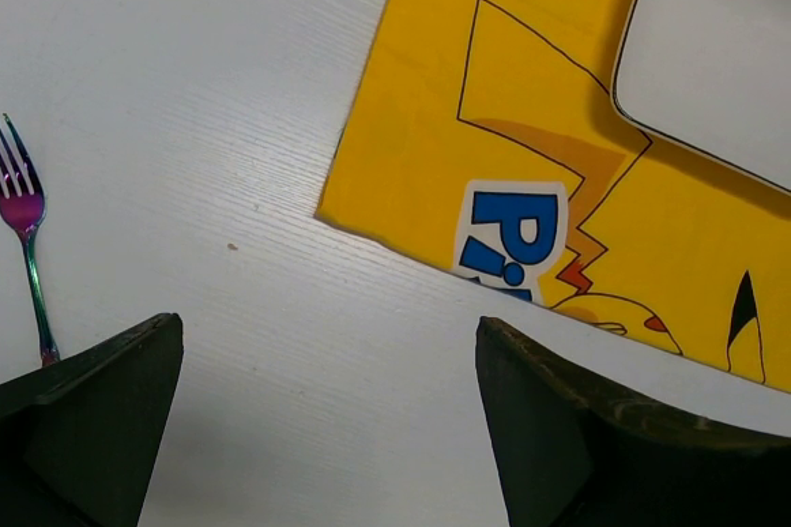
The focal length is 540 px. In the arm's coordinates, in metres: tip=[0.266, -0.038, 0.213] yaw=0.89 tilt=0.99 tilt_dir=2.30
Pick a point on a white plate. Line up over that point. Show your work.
White plate: pixel (701, 79)
Going straight down, the gripper lands at: (267, 319)
Gap right in the image: about 0.318 m
Gap up in the image: about 0.179 m
Image right, in the arm's axes = (cos(yaw), sin(yaw)) = (cos(0.89), sin(0.89)) = (0.629, 0.777)
Image up, in the arm's axes = (-sin(yaw), cos(yaw)) = (-0.777, 0.629)
Move = gap right * image right + gap up * image up = 0.318 * (0.629, 0.777) + 0.179 * (-0.777, 0.629) = (0.061, 0.360) m
Target = tip + move = (0.266, -0.038) + (0.061, 0.360) = (0.327, 0.322) m
Distance to move = sqrt(0.061^2 + 0.360^2) = 0.365 m
Already lined up (within 0.02 m)? 0.365 >= 0.02, so no
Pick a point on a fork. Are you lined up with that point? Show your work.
Fork: pixel (18, 188)
Going straight down, the gripper lands at: (267, 319)
Gap right in the image: about -0.152 m
Gap up in the image: about 0.079 m
Image right, in the arm's axes = (cos(yaw), sin(yaw)) = (cos(0.89), sin(0.89)) = (0.629, 0.777)
Image up, in the arm's axes = (-sin(yaw), cos(yaw)) = (-0.777, 0.629)
Move = gap right * image right + gap up * image up = -0.152 * (0.629, 0.777) + 0.079 * (-0.777, 0.629) = (-0.157, -0.068) m
Target = tip + move = (0.266, -0.038) + (-0.157, -0.068) = (0.109, -0.106) m
Distance to move = sqrt((-0.157)^2 + (-0.068)^2) = 0.171 m
Lined up (within 0.02 m)? 0.171 >= 0.02, so no
